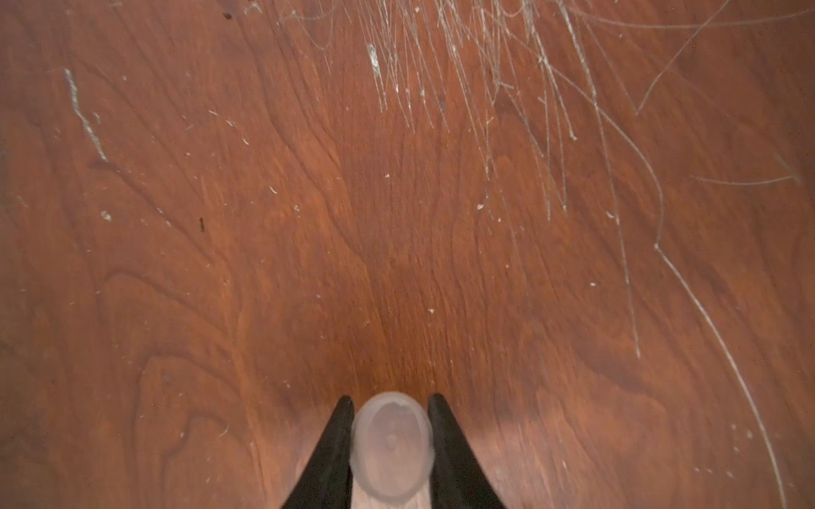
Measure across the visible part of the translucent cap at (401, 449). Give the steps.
Real size ≈ 2.1 cm
Endpoints: (352, 447), (433, 451)
Apparent size = √((433 − 352)² + (451 − 447)²) = 81 px
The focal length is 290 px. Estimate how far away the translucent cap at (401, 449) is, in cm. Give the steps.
Distance from the camera = focal length × real size / apparent size = 290 × 2.1 / 81 = 7.5 cm
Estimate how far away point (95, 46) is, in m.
0.145
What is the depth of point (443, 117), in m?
0.132
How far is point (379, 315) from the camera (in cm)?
12.3
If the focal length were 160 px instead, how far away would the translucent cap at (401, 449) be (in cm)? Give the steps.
Distance from the camera = focal length × real size / apparent size = 160 × 2.1 / 81 = 4.1 cm
